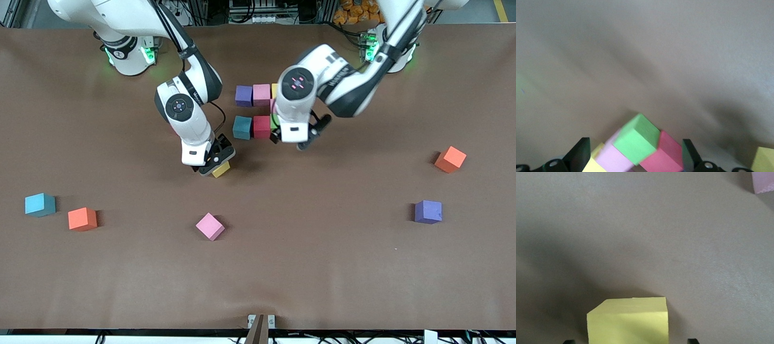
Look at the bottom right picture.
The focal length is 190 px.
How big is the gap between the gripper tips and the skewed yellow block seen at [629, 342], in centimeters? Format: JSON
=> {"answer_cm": 1.8}
